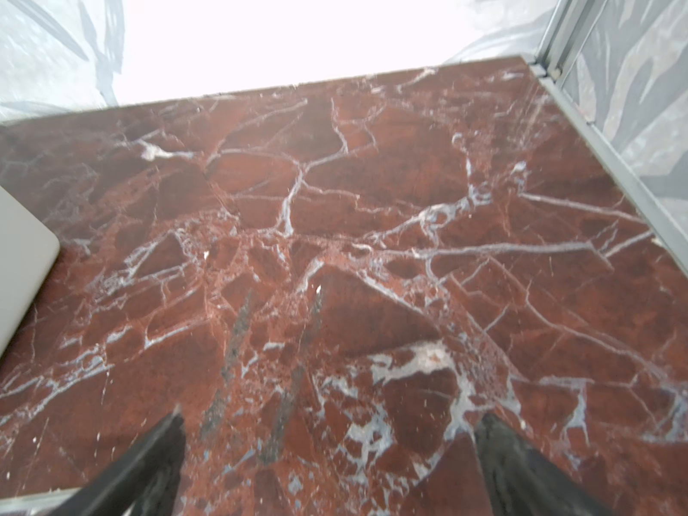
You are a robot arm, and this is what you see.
### Tell me the distance between the camera and the point at x=145, y=47. Reply in plain English.
That's 359 millimetres.

### Find the depth of the point at x=372, y=102. Reply in plain English.
Roughly 335 millimetres.

### Estimate depth: the point at x=20, y=438. Reply in plain English.
Close to 169 millimetres.

